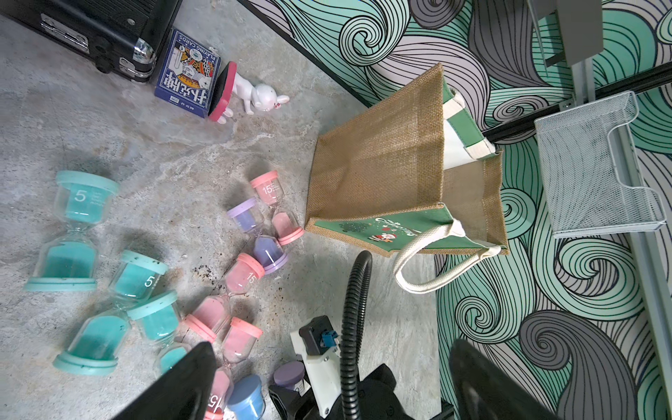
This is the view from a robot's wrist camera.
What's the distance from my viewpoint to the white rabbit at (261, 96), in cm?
35.8
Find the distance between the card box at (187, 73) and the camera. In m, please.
0.307
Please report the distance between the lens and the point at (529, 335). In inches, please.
23.2
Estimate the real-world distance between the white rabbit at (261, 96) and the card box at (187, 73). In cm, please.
9.6
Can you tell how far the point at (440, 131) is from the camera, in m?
0.280
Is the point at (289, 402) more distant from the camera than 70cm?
No
